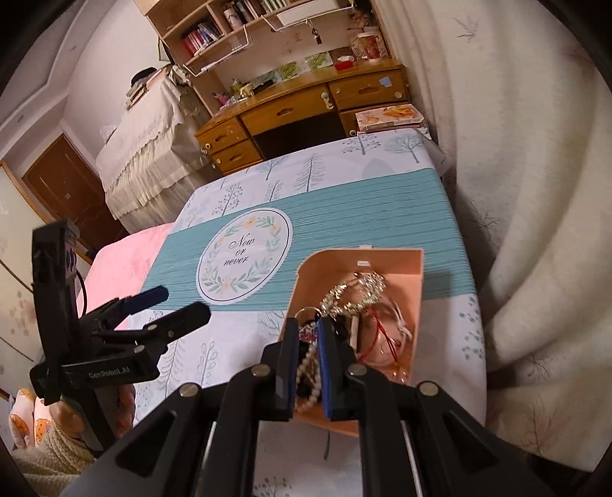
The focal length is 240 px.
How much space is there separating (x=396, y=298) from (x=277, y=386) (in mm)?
199

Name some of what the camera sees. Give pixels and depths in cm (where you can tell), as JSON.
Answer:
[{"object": "box", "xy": [402, 264], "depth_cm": 23.7}, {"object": "light ring", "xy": [306, 314]}]

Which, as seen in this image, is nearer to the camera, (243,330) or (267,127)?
(243,330)

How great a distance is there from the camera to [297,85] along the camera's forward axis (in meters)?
0.91

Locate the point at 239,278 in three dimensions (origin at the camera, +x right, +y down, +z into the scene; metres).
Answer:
(-0.107, 0.024, 0.358)

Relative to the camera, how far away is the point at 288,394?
72 mm

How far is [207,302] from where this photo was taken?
1.171ft

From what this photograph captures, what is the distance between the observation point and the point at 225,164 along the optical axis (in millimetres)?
1301

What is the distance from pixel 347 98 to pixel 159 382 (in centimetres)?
117.4

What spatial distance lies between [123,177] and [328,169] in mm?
2012

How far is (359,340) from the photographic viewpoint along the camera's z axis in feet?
0.72

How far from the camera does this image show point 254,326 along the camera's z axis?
0.29m

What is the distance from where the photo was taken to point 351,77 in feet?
2.50

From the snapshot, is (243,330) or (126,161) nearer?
(243,330)

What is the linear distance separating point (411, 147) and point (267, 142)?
100.3 centimetres

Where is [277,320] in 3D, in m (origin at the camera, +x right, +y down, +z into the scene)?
(-0.037, 0.073, 0.288)

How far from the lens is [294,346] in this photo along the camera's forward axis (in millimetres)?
95

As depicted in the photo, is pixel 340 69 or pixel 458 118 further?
pixel 340 69
